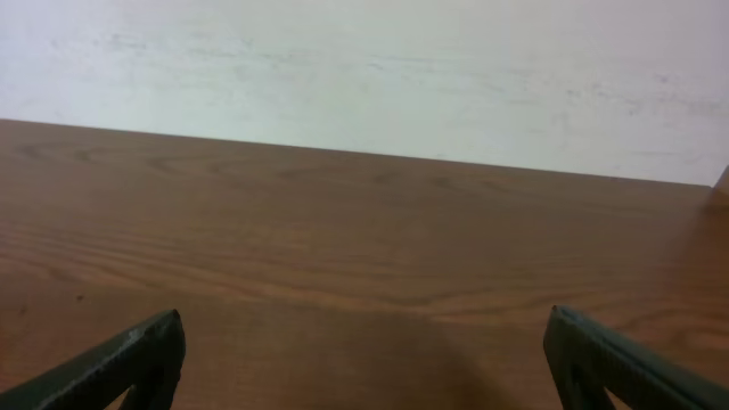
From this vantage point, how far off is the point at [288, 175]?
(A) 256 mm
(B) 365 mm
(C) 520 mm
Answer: C
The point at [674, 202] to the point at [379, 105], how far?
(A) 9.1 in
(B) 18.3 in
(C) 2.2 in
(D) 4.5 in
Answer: B
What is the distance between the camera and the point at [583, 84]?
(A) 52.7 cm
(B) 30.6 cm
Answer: A
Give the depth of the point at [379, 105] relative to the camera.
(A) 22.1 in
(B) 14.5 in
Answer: A
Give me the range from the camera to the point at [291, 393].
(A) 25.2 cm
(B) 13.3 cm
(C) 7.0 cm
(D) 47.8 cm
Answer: A
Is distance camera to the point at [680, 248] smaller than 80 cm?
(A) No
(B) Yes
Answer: B
